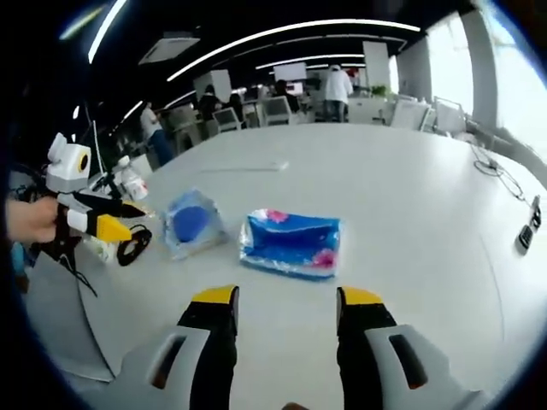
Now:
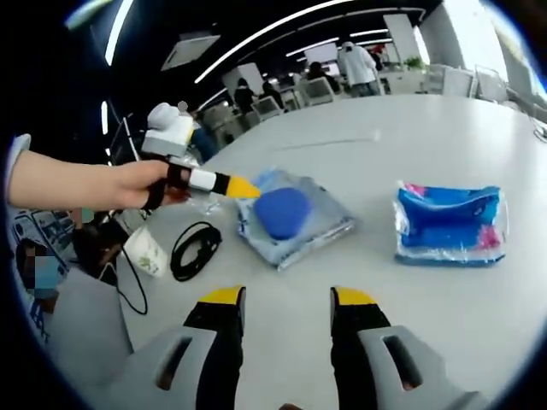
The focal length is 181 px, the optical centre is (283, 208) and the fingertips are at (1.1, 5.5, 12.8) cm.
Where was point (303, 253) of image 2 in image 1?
[189, 252]
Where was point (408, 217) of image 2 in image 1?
[254, 235]
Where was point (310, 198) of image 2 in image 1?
[208, 216]
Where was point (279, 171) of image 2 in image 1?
[197, 191]
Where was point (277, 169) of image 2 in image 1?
[196, 190]
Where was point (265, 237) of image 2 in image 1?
[175, 240]
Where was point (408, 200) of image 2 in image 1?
[253, 223]
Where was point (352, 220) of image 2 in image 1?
[224, 234]
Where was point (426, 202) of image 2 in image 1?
[267, 226]
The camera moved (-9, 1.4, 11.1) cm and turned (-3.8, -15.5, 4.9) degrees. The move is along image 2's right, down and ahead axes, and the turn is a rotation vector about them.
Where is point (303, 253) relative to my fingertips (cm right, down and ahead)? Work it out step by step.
Match in image 1: (189, 252)
Lens distortion: too large to triangulate
Depth by eye ≈ 18.7 cm
Right of the camera = (x − centre x) × depth ÷ focal length = (303 − 283) × 18.7 ÷ 181 = 2.1 cm
Down from the camera = (y − centre y) × depth ÷ focal length = (253 − 208) × 18.7 ÷ 181 = 4.6 cm
Offset = (right, down, depth) − fingertips = (2.1, 4.6, 18.7) − (1.1, 5.5, 12.8) = (1.0, -0.9, 5.9) cm
Between the fingers? no
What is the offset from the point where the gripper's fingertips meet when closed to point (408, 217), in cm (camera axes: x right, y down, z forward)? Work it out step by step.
Match in image 1: (254, 235)
Lens distortion: too large to triangulate
Depth by eye ≈ 14.4 cm
Right of the camera ≈ 12.1 cm
Down from the camera ≈ 0.9 cm
Offset = (right, down, depth) − fingertips = (12.1, 0.9, 14.4) − (1.1, 5.5, 12.8) = (11.0, -4.6, 1.6) cm
Between the fingers? no
